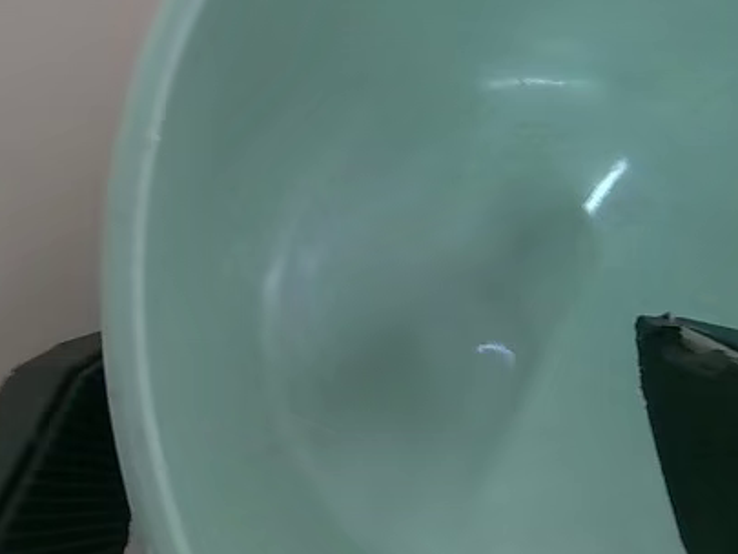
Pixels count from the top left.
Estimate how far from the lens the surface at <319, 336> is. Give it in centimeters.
Maybe 11.3 cm.
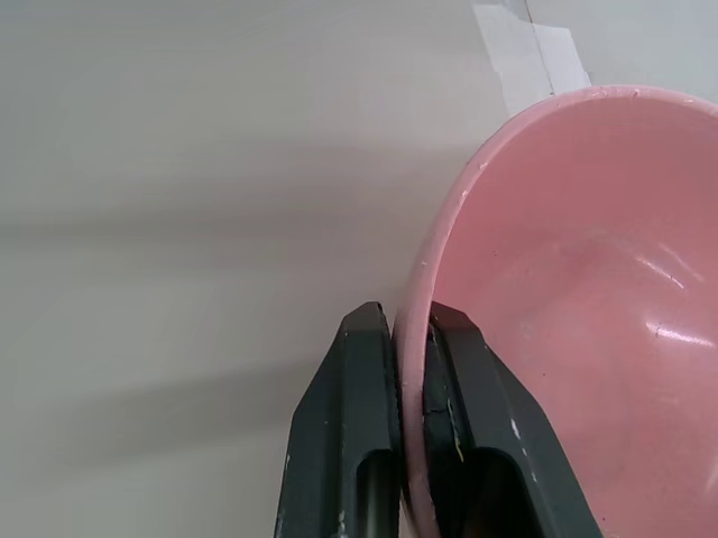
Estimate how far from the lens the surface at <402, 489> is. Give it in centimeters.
Maybe 6.4 cm.
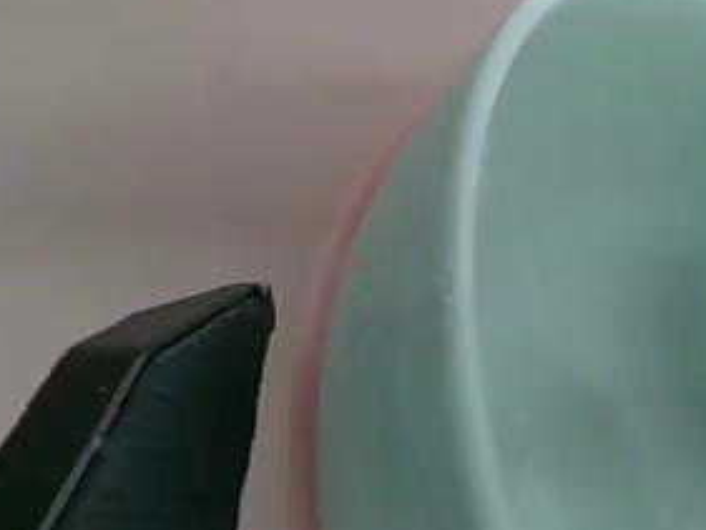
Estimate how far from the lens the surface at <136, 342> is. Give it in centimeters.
Maybe 8.1 cm.
